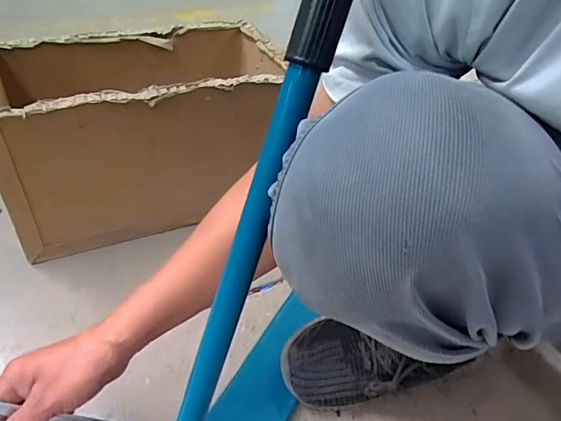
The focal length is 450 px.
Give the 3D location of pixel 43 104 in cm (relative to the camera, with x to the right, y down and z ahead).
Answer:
(-29.7, -13.2, 53.7)

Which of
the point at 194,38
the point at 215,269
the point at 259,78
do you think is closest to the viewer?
the point at 215,269

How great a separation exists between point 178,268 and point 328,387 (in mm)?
246

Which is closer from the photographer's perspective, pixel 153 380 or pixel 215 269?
pixel 215 269

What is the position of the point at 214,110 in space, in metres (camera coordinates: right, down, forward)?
(-0.098, -0.146, 0.641)

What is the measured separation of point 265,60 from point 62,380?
1.863 feet

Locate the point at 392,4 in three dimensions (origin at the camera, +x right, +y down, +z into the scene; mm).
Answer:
(64, -119, 256)

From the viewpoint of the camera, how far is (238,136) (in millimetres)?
698

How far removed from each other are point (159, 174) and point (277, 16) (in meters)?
1.074

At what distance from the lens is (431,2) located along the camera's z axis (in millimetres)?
241

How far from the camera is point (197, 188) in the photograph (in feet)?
2.407

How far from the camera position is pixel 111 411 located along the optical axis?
0.525m

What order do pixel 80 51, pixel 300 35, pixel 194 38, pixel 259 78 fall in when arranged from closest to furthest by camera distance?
pixel 300 35
pixel 259 78
pixel 80 51
pixel 194 38

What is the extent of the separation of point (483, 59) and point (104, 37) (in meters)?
0.656

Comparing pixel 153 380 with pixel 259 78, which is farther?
pixel 259 78

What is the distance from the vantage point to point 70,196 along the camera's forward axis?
0.637m

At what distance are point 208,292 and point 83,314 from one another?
28.4cm

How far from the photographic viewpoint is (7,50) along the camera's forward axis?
0.653 meters

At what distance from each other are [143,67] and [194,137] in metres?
0.223

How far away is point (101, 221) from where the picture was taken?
68.6 centimetres

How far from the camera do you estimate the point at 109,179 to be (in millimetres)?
650

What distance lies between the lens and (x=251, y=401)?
534 mm

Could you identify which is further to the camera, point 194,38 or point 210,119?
point 194,38
